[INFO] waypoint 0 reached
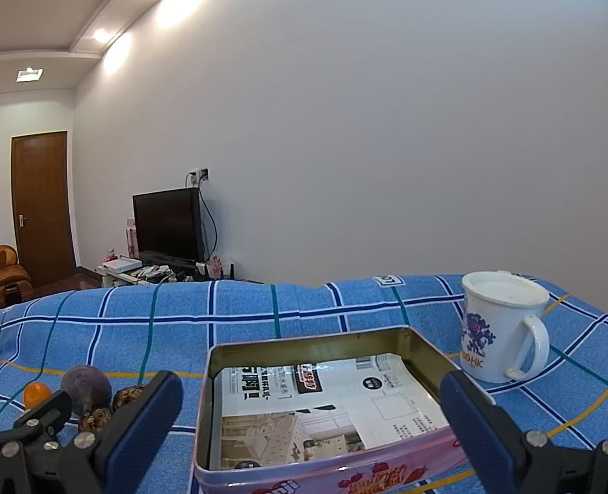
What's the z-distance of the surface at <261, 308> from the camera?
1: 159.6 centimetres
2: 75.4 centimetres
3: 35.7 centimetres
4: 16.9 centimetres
3: 35.7 centimetres
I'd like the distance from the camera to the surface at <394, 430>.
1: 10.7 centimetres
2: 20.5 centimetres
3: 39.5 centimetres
2: 20.5 centimetres
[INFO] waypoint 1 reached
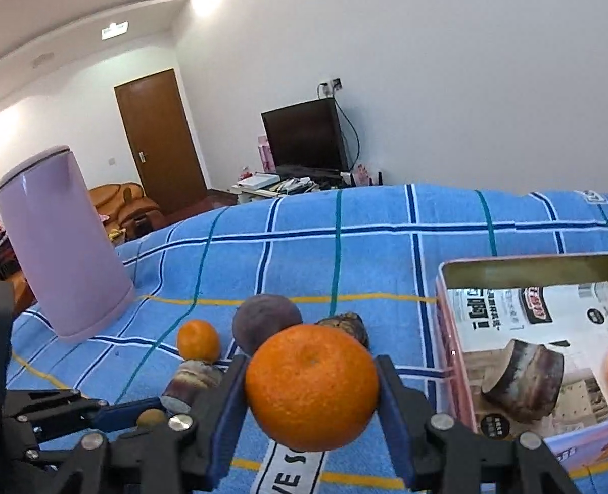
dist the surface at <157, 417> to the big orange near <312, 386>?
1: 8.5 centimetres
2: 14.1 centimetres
2: 14.1 centimetres
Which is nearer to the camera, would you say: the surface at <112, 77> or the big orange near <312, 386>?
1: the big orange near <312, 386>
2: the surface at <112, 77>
1: the big orange near <312, 386>
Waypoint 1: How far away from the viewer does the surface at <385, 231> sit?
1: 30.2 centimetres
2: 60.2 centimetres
1: 30.2 centimetres
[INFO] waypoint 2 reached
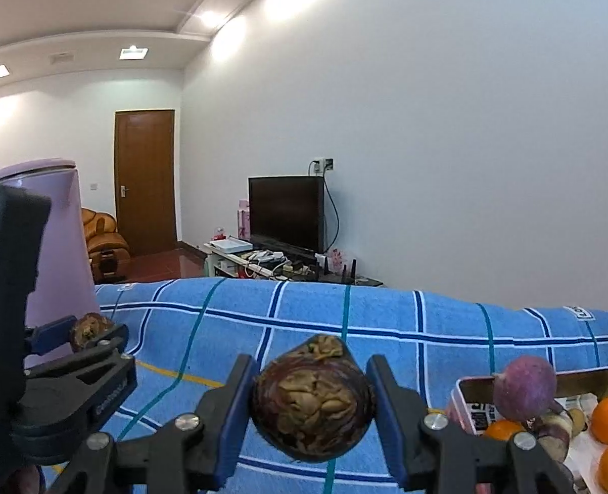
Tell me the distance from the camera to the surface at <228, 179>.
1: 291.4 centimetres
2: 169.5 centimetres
1: 291.4 centimetres
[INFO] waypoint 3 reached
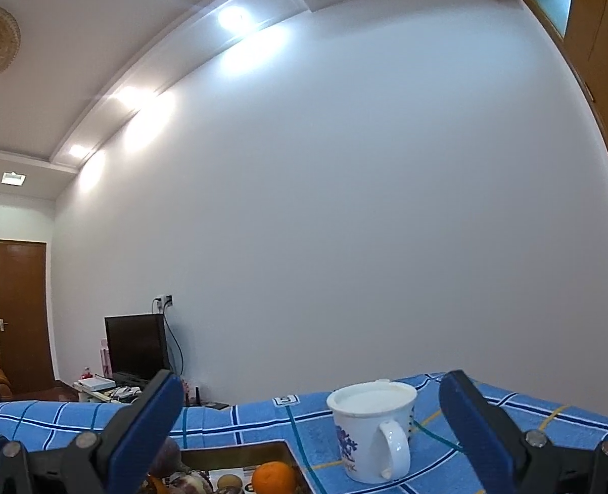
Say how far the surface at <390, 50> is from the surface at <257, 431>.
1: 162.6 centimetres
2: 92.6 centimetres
1: 162.6 centimetres
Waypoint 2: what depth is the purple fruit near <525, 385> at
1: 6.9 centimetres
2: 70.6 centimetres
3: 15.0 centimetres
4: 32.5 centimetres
3: 15.0 centimetres
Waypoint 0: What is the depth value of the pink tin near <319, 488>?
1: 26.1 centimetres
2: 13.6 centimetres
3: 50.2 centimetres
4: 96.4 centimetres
2: 13.6 centimetres
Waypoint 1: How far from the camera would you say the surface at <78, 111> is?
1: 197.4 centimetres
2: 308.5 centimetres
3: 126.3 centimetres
2: 308.5 centimetres
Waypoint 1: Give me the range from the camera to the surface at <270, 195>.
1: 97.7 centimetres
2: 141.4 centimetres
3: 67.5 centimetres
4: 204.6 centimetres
4: 204.6 centimetres
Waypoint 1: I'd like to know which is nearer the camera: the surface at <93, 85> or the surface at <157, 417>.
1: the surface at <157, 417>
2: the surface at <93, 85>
1: the surface at <157, 417>
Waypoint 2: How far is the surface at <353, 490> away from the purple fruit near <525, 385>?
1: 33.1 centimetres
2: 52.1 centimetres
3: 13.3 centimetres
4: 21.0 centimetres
3: 13.3 centimetres
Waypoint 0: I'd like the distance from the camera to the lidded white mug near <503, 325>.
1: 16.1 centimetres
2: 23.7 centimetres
2: 23.7 centimetres
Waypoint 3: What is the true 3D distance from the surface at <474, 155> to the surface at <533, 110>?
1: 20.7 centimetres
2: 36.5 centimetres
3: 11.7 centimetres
2: 36.5 centimetres
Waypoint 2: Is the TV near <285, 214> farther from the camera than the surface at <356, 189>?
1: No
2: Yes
2: Yes
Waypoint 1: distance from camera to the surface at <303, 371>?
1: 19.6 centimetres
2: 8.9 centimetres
2: 8.9 centimetres
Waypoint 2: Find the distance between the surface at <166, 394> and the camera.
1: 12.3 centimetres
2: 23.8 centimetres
2: 23.8 centimetres
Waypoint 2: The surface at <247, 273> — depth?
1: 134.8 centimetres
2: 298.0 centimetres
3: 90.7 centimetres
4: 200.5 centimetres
4: 200.5 centimetres
